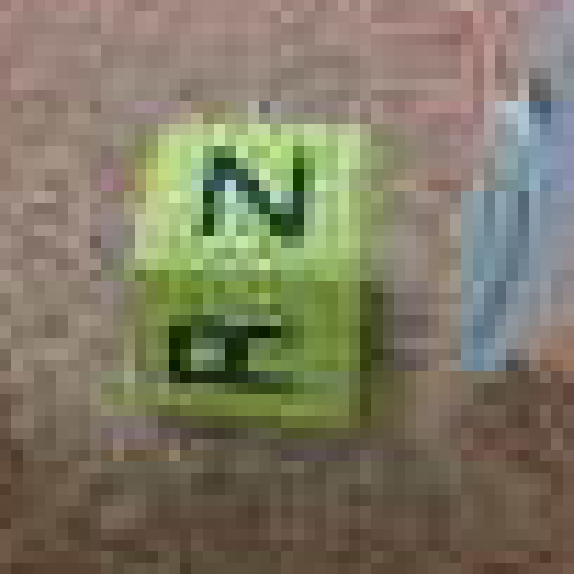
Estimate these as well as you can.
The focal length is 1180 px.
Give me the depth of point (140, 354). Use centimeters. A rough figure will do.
18
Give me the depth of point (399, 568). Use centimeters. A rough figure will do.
17
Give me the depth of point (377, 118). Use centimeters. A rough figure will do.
24
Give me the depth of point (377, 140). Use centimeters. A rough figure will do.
24
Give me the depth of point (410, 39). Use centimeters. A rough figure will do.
26
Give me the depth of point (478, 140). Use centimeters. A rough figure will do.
24
